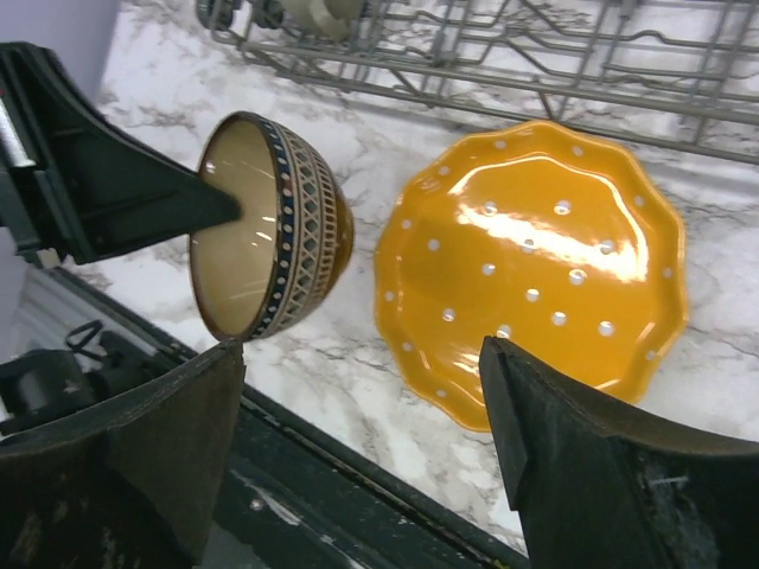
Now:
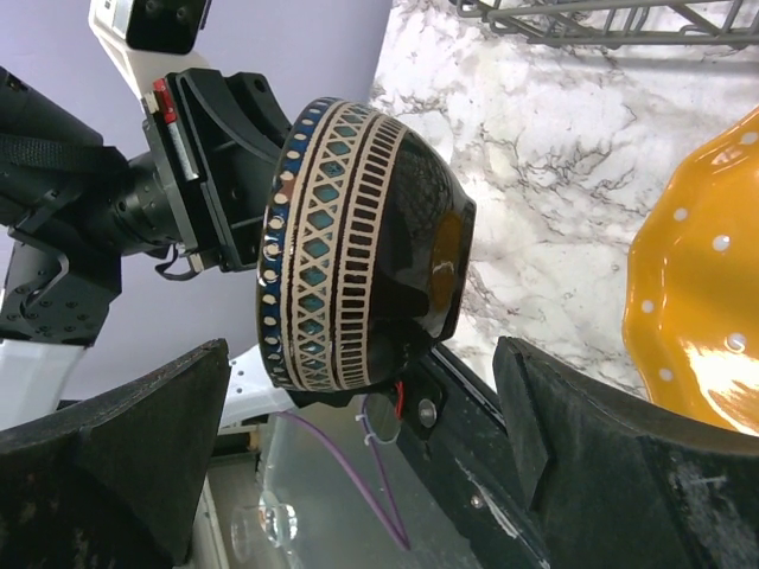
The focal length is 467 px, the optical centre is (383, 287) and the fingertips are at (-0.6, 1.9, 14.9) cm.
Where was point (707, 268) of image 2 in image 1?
[426, 263]
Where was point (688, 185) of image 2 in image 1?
[410, 202]
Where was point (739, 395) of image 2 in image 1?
[457, 354]
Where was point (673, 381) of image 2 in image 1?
[412, 350]
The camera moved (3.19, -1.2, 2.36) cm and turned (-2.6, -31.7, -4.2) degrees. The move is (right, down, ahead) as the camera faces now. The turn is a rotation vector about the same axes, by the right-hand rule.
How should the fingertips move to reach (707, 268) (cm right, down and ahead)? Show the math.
In image 1: (426, 263)
Lens distortion: small, but the shift is too small to rely on once the turn is undone
Depth ≈ 24.2 cm
Right of the camera ≈ 17.1 cm
Down from the camera ≈ -1.0 cm
From the fingertips = (right, down, depth) − fingertips = (17.1, -1.0, 24.2) − (-0.6, 1.9, 14.9) = (17.7, -2.9, 9.3) cm
Between the fingers? no
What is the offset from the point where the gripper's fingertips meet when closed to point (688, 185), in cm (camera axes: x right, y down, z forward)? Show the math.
In image 1: (410, 202)
Lens distortion: small, but the shift is too small to rely on once the turn is undone
Depth ≈ 24.5 cm
Right of the camera ≈ 16.3 cm
Down from the camera ≈ -5.5 cm
From the fingertips = (right, down, depth) − fingertips = (16.3, -5.5, 24.5) − (-0.6, 1.9, 14.9) = (16.9, -7.4, 9.6) cm
Between the fingers? no
